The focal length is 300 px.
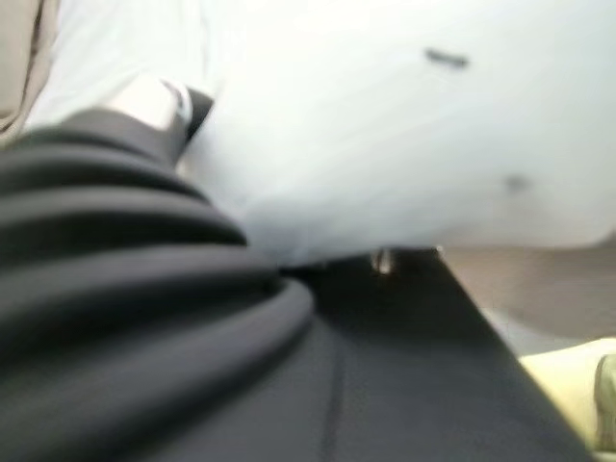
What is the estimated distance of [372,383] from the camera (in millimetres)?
56

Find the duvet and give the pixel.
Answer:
(404, 145)

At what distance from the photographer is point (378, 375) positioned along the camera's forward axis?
0.057 metres

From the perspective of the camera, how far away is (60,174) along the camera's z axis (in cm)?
5.7

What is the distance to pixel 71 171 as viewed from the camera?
0.190ft
